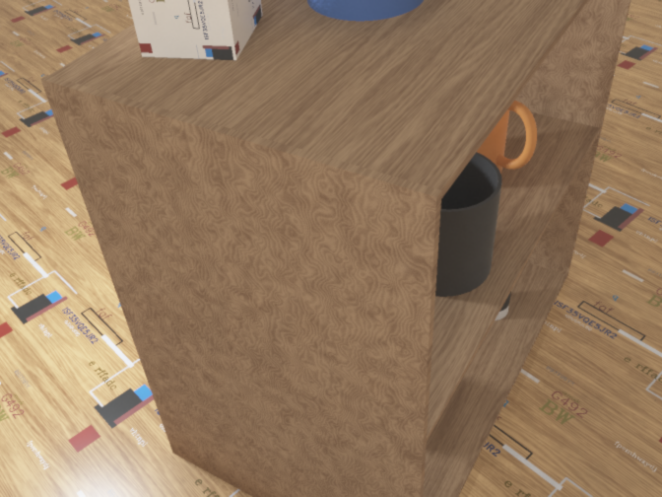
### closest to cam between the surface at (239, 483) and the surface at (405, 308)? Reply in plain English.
For the surface at (239, 483) versus the surface at (405, 308), closer to the camera is the surface at (405, 308).

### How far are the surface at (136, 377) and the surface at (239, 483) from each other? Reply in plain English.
The direct distance between the surface at (136, 377) and the surface at (239, 483) works out to 211mm.

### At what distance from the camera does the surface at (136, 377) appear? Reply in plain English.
The camera is separated from the surface at (136, 377) by 885mm.

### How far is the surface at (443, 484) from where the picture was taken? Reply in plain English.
From where the picture was taken, the surface at (443, 484) is about 752mm away.

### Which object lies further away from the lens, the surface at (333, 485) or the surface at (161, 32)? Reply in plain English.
In terms of distance to the camera, between the surface at (333, 485) and the surface at (161, 32) the larger belongs to the surface at (333, 485).

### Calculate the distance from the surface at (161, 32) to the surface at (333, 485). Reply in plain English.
The straight-line distance between the surface at (161, 32) and the surface at (333, 485) is 404mm.

